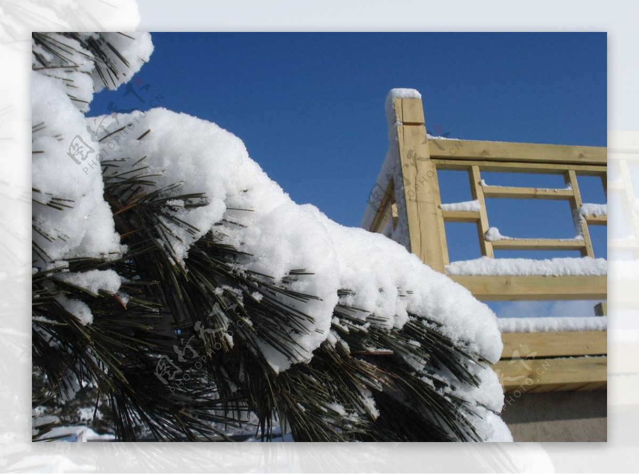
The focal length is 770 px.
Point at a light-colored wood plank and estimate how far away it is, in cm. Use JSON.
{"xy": [523, 153], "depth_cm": 416.6}
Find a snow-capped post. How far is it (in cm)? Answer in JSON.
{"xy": [418, 177], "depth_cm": 398.0}
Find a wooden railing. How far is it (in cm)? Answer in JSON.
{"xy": [432, 246], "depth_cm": 384.6}
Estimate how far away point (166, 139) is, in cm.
238.0
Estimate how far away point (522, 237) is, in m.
3.971
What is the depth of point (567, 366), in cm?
381.4
